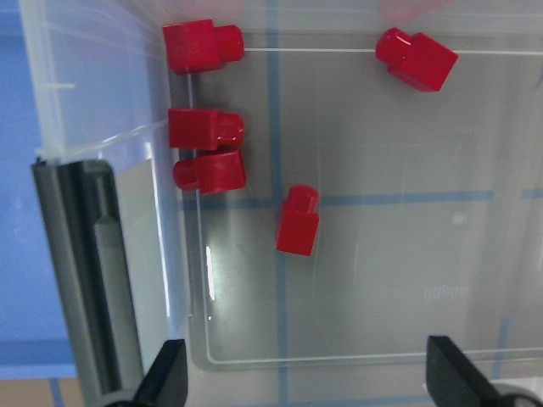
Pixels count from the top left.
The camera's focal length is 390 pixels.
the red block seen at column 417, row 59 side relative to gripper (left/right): Right.
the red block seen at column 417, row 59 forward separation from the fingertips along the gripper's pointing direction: 16.0 cm.
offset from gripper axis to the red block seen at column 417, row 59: Right by 9.7 cm and up by 15.2 cm.
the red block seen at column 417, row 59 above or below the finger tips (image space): Above.
